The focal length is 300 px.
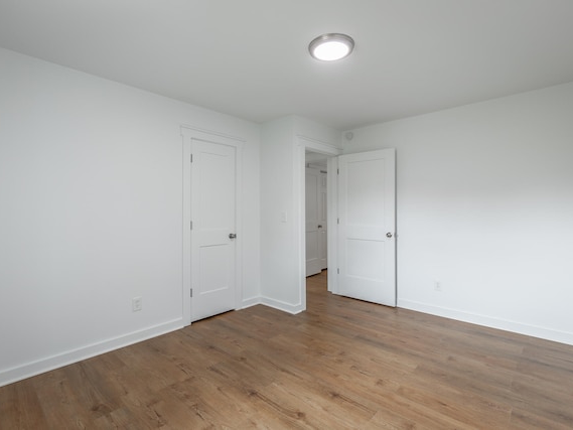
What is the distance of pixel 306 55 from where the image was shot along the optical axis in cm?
234

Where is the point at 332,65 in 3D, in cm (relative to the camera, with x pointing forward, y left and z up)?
(251, -39, 126)

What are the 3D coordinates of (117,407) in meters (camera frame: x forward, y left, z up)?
(1.94, 1.13, -1.28)

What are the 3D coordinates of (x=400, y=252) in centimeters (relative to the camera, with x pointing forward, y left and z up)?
(400, -152, -50)

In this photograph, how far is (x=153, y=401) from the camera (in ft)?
6.57

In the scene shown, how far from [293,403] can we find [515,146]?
3.32 metres

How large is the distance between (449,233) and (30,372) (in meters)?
4.31

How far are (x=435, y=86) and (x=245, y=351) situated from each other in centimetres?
313

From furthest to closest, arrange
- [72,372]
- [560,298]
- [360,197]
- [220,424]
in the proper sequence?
1. [360,197]
2. [560,298]
3. [72,372]
4. [220,424]

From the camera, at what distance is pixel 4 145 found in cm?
219

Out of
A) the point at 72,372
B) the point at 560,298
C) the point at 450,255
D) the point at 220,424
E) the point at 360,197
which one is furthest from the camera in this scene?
the point at 360,197

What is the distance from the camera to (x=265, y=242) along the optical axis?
4.08 m

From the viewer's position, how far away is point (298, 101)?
3.29 m

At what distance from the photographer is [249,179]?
4.01m

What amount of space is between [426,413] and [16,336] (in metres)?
3.01

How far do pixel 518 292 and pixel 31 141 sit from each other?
187 inches

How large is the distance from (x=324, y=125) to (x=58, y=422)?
4.00 m

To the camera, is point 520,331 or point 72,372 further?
point 520,331

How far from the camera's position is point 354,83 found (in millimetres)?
2846

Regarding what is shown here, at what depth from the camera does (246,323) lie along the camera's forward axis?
11.1 feet

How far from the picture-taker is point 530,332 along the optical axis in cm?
310

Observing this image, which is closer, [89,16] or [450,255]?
[89,16]

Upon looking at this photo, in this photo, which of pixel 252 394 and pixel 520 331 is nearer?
pixel 252 394
